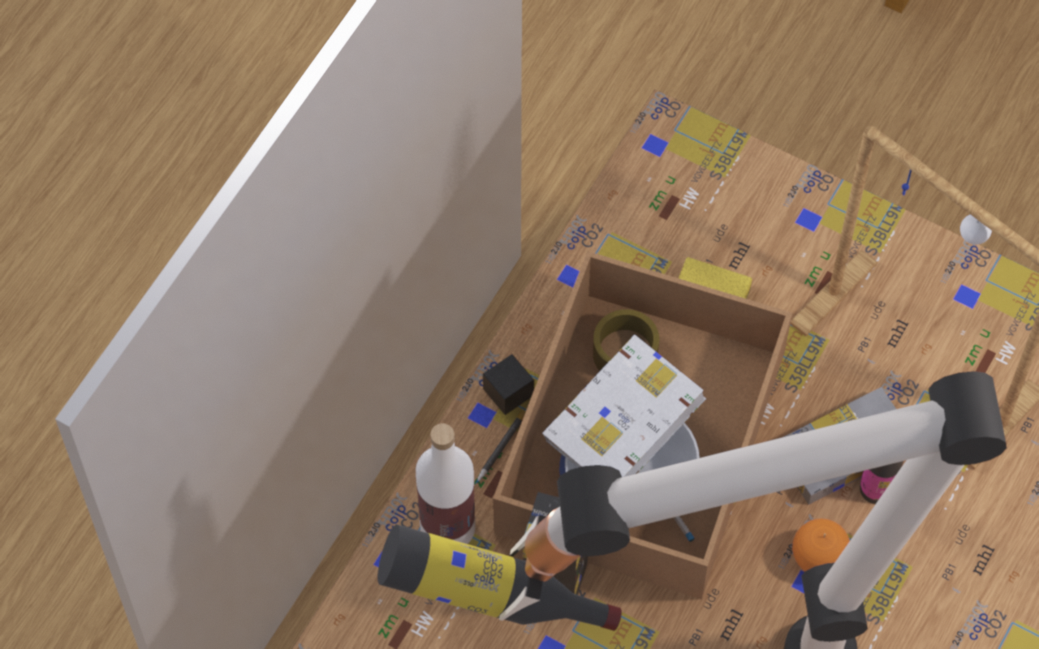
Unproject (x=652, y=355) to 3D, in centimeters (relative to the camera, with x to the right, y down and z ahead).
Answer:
(18.1, 4.3, 361.5)

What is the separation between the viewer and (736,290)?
3788 millimetres

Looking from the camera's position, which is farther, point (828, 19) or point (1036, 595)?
point (828, 19)

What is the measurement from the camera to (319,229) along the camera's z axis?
3.630 m

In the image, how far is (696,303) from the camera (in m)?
3.720

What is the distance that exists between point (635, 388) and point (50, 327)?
1.427 meters

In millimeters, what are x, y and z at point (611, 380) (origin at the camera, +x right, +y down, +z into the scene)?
(126, 76, 3612)

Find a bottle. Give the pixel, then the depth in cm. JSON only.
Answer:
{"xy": [446, 488], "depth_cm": 345.7}

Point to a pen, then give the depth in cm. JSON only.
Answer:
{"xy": [502, 445], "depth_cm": 369.5}

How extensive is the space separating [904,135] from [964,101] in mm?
136

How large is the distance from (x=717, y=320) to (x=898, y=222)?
335mm

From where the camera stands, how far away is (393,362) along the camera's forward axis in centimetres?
427.0

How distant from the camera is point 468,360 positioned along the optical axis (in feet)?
15.112

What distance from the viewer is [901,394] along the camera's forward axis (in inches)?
147.36

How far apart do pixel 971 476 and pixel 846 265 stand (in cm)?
36.4

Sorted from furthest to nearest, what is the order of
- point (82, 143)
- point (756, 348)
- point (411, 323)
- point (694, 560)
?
point (82, 143)
point (411, 323)
point (756, 348)
point (694, 560)

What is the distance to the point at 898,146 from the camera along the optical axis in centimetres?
339.8

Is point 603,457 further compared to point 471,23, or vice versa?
point 471,23

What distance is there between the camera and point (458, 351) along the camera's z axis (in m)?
4.614
